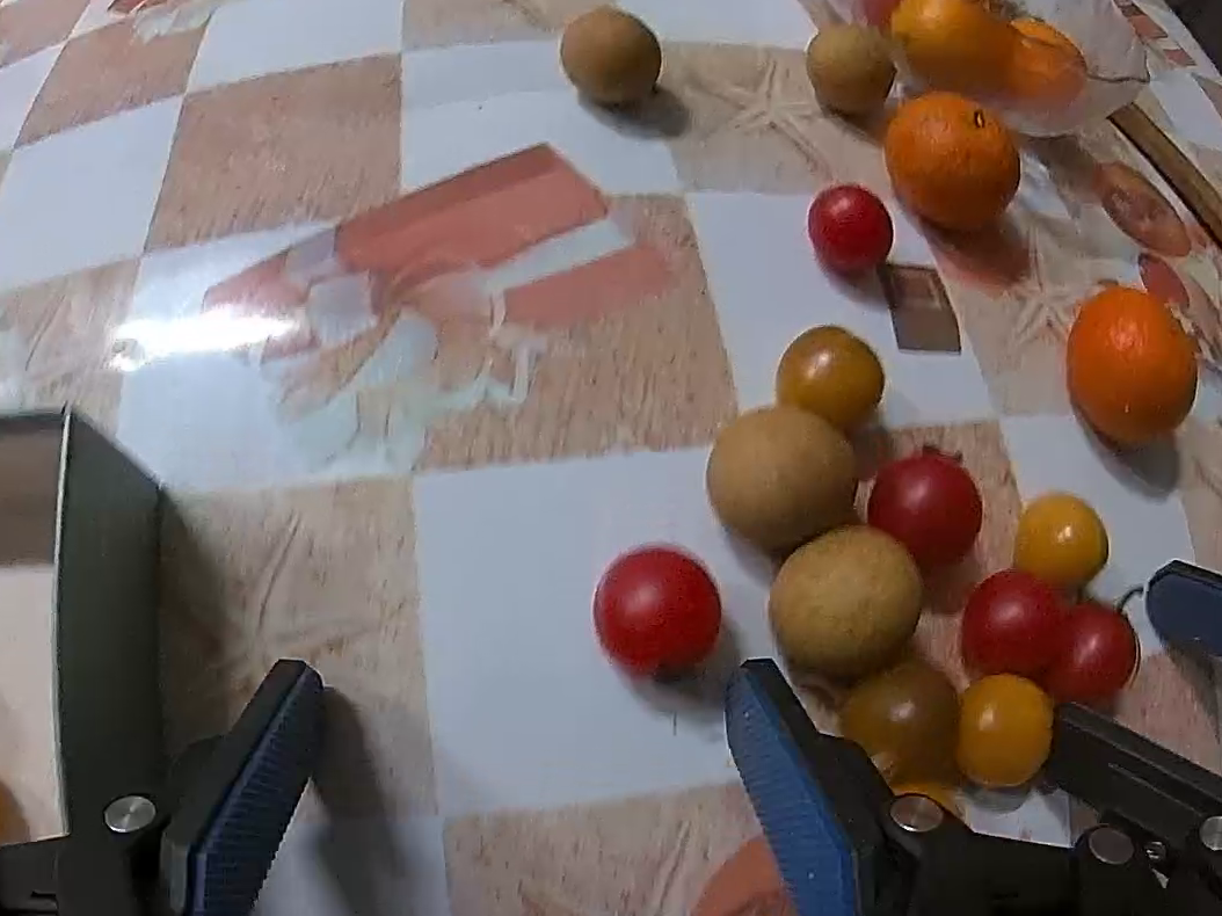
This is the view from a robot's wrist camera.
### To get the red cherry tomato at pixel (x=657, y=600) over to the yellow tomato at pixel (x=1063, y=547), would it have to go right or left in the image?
right

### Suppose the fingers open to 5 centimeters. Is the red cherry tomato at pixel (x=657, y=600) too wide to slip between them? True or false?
false

